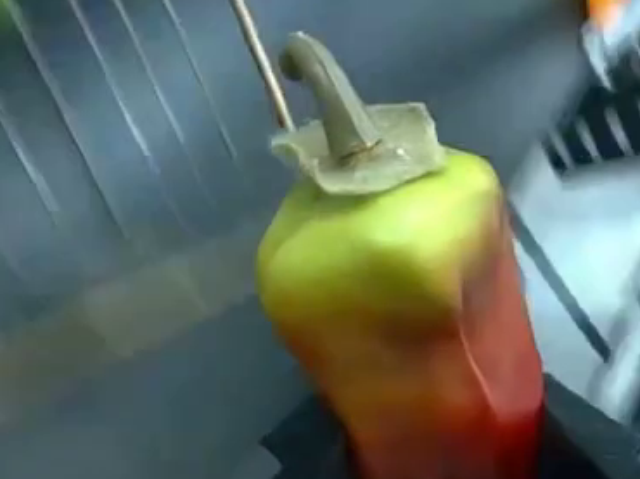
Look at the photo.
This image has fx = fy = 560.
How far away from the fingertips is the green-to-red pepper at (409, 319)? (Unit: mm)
40 mm.
